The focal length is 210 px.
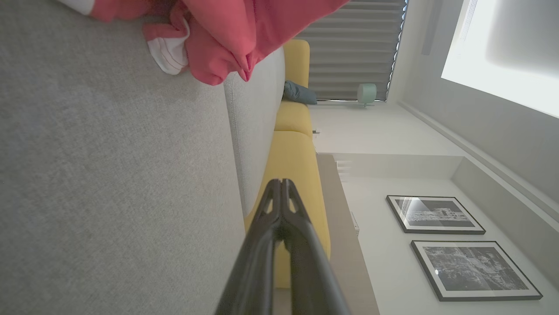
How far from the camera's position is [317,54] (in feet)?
11.067

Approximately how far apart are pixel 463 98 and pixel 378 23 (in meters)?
1.672

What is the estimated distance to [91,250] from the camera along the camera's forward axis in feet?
0.436

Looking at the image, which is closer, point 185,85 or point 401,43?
point 185,85

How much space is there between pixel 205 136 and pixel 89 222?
0.576 feet

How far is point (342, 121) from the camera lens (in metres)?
2.870

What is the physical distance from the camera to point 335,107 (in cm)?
339.9

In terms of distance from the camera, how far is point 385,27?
10.234 ft

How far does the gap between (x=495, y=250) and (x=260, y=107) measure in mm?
1875

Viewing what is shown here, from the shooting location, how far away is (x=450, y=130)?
2.484m

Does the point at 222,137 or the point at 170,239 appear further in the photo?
the point at 222,137

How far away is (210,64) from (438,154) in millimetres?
2517

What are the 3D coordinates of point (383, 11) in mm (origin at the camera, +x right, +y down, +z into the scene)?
(1523, -2263, 3027)

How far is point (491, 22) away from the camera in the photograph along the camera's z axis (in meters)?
2.025

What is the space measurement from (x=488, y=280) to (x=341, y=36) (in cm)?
336.0

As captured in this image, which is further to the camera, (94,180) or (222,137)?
(222,137)

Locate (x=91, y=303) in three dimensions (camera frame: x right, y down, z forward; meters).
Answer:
(-0.124, 0.090, 0.133)

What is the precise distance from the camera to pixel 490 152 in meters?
1.973

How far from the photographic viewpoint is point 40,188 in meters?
0.104

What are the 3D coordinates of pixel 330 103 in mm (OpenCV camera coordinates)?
(866, -1072, 3615)

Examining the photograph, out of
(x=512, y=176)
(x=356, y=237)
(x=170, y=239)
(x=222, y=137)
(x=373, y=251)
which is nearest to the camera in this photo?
(x=170, y=239)

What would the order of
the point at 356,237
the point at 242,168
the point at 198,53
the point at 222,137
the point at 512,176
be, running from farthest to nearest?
the point at 512,176, the point at 356,237, the point at 242,168, the point at 222,137, the point at 198,53

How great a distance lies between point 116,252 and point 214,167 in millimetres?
179
